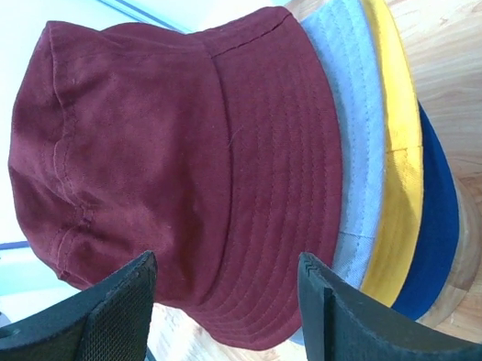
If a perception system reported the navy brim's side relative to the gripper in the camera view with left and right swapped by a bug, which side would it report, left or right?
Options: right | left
left

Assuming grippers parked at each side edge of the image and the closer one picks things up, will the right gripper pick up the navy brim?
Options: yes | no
yes

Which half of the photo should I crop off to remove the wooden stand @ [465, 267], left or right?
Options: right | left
right

